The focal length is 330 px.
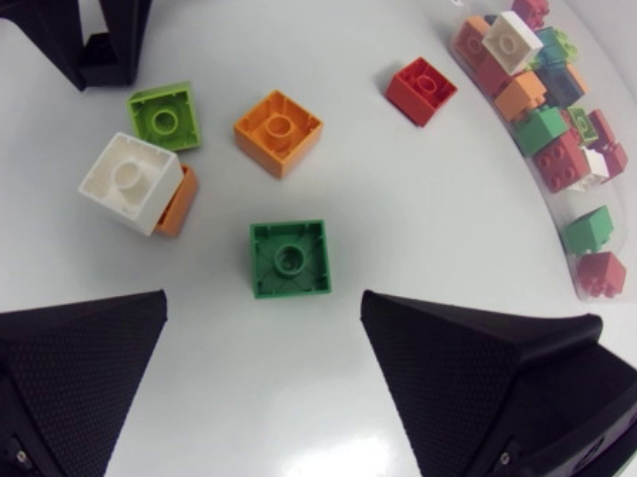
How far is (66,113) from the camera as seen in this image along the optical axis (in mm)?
152

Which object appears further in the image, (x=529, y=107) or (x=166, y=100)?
(x=529, y=107)

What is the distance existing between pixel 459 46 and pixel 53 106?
30.0cm

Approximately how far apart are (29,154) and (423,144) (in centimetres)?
25.4

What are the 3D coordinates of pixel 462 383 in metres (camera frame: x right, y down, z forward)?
(0.031, 0.030, 0.058)

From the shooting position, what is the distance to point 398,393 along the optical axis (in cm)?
8.5

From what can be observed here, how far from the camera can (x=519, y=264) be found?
0.18 m

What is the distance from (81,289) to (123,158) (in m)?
0.08

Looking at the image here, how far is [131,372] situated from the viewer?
7.3cm

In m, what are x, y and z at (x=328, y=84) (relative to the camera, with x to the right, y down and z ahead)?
(0.008, -0.094, 0.184)

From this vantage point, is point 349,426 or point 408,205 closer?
point 349,426

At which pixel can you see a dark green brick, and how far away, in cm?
(291, 258), 14.2 cm

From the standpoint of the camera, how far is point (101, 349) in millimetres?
58

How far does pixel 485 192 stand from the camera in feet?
0.60

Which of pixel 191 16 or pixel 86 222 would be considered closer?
pixel 86 222

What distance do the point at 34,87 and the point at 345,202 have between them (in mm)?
241

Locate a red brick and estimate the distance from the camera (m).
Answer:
(421, 91), 0.172 m

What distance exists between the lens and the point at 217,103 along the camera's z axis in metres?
0.17

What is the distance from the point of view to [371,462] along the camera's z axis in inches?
5.44
